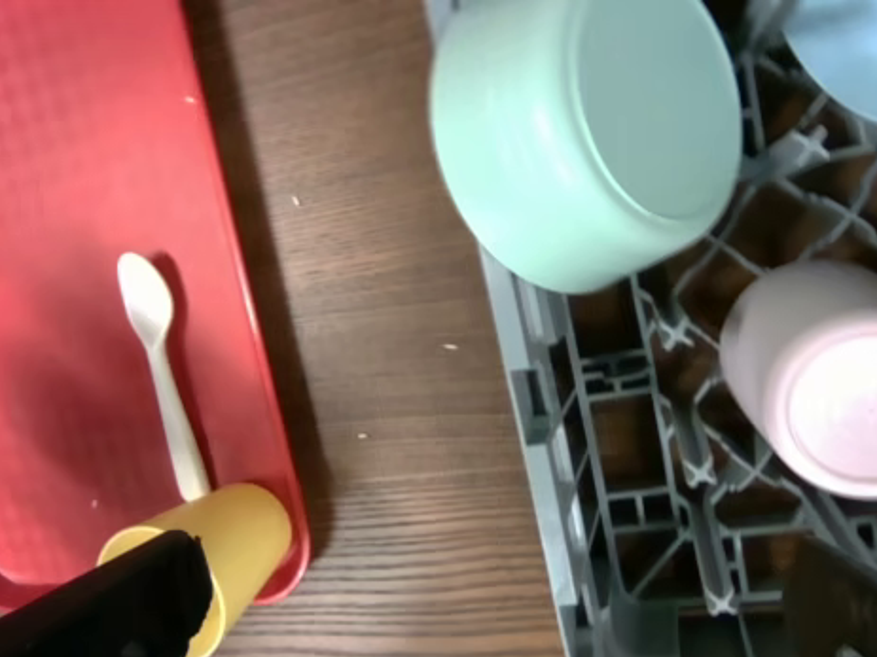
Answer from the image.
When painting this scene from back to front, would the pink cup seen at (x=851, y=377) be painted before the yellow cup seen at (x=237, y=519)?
no

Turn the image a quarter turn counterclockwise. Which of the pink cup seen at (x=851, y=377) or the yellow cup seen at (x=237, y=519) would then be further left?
the pink cup

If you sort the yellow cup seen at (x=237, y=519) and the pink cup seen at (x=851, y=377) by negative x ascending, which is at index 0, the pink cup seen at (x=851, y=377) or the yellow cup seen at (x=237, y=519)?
the pink cup

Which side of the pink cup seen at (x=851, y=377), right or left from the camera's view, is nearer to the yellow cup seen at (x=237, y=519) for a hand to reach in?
left

